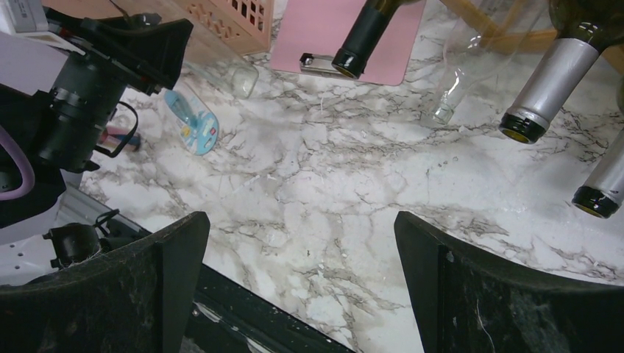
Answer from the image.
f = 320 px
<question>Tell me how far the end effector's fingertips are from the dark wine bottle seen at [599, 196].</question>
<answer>252 mm.</answer>
